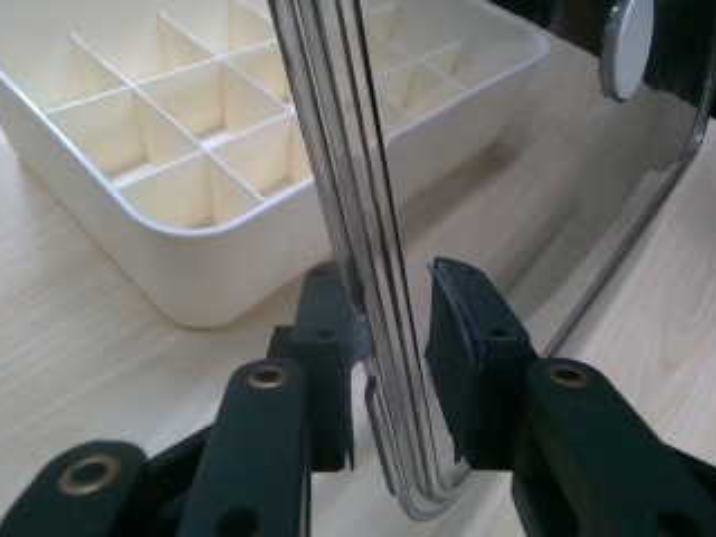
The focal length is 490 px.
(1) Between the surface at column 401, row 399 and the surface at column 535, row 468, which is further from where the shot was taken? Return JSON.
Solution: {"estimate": "surface at column 401, row 399"}
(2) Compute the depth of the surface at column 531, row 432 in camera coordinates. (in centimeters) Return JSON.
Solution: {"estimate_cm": 7.5}
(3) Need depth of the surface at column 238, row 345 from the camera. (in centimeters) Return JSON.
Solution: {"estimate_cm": 22.8}
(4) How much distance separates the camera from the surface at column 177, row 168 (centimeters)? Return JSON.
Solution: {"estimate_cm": 22.5}
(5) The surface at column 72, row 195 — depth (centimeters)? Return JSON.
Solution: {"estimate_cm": 22.2}
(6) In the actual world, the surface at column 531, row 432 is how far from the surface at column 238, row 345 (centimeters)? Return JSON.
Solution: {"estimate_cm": 17.5}
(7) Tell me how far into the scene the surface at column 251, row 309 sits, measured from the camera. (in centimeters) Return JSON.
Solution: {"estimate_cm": 24.2}
